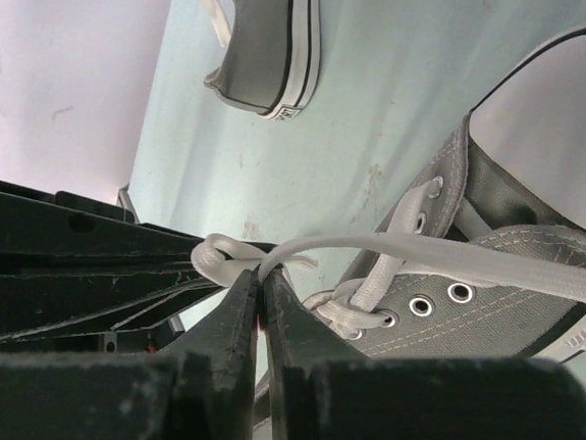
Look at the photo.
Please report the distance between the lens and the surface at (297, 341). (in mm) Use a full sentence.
In camera coordinates, the surface at (297, 341) has a depth of 83 millimetres.
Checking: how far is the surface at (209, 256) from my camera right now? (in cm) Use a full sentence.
The surface at (209, 256) lies at roughly 16.6 centimetres from the camera.
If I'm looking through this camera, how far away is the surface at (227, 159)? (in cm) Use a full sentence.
The distance between the lens and the surface at (227, 159) is 42.8 centimetres.
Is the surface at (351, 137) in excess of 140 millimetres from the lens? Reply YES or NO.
YES
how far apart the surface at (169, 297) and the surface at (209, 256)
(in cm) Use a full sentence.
From the surface at (169, 297) to the surface at (209, 256) it is 3.3 centimetres.
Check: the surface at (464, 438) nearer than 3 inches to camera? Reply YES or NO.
YES
